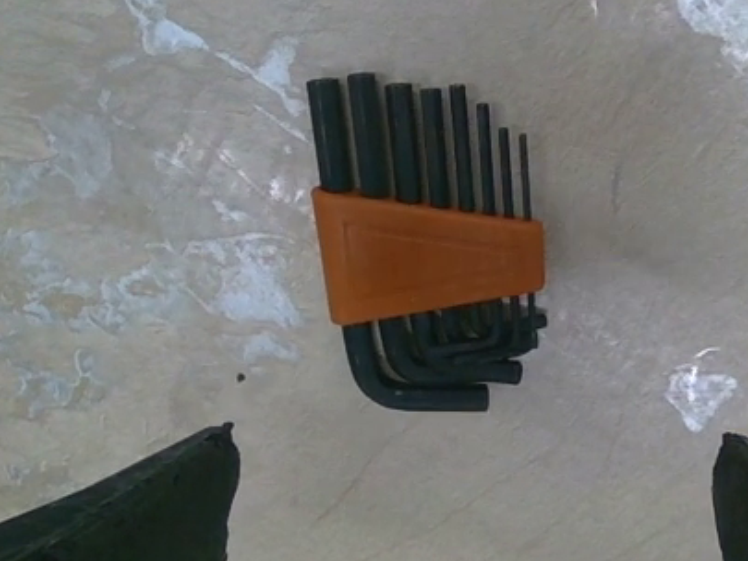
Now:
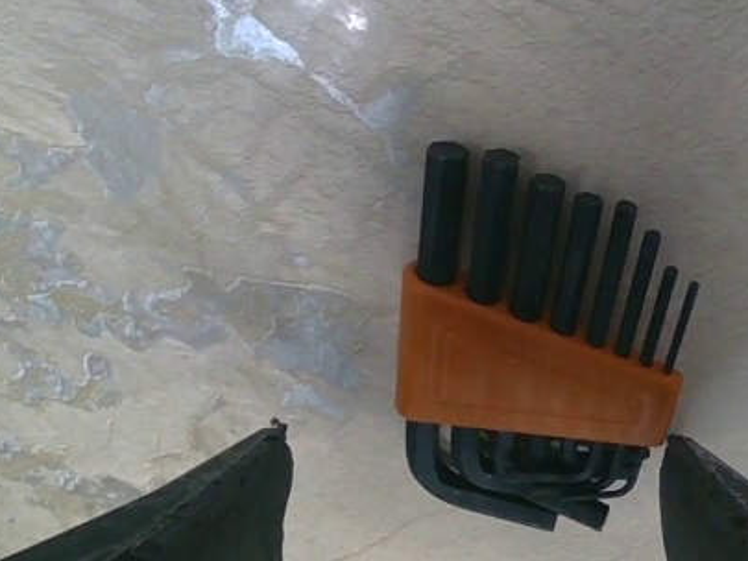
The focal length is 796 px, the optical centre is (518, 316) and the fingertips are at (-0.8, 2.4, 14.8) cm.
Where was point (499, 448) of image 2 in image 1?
[420, 333]
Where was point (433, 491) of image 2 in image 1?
[378, 400]
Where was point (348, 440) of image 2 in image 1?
[304, 380]
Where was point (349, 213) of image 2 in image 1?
[265, 161]
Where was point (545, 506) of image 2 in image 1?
[472, 382]
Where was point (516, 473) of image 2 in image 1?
[437, 349]
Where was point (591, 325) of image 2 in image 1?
[461, 195]
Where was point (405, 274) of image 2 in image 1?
[313, 193]
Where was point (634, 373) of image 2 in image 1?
[501, 226]
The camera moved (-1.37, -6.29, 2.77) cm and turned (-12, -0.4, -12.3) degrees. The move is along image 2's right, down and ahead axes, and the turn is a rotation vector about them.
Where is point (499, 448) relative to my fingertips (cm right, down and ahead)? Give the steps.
Match in image 1: (420, 333)
Lens distortion: small
With the camera's turn undone = (420, 333) rotated by (12, 0.4, 12.3) degrees = (440, 145)
Parallax in y = 145 − 448 = -303 px
Pixels from centre = 145 − 316 = -171 px
Depth = (focal length × move down − pixels from centre × move ahead) / parallax = (796 × (-6.29) − (-171) × 2.77) / (-303) = (-5006.84 − (-473.67)) / (-303) = -4533.17 / (-303) = 15.0 cm
Right of the camera = (x − centre x) × depth / focal length = (499 − 518) × 15.0 / 796 = -0.4 cm
Down from the camera = (y − centre y) × depth / focal length = (448 − 316) × 15.0 / 796 = 2.5 cm
Offset = (right, down, depth) − fingertips = (-0.4, 2.5, 15.0) − (-0.8, 2.4, 14.8) = (0.4, 0.1, 0.2) cm
Between the fingers? yes
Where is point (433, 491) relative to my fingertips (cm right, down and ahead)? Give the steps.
Match in image 1: (378, 400)
Lens distortion: small
With the camera's turn undone = (378, 400) rotated by (12, 0.4, 12.3) degrees = (386, 203)
Parallax in y = 203 − 491 = -288 px
Pixels from centre = 203 − 316 = -113 px
Depth = (focal length × move down − pixels from centre × move ahead) / parallax = (796 × (-6.29) − (-113) × 2.77) / (-288) = (-5006.84 − (-313.01)) / (-288) = -4693.83 / (-288) = 16.3 cm
Right of the camera = (x − centre x) × depth / focal length = (433 − 518) × 16.3 / 796 = -1.7 cm
Down from the camera = (y − centre y) × depth / focal length = (491 − 316) × 16.3 / 796 = 3.6 cm
Offset = (right, down, depth) − fingertips = (-1.7, 3.6, 16.3) − (-0.8, 2.4, 14.8) = (-0.9, 1.2, 1.5) cm
Between the fingers? no
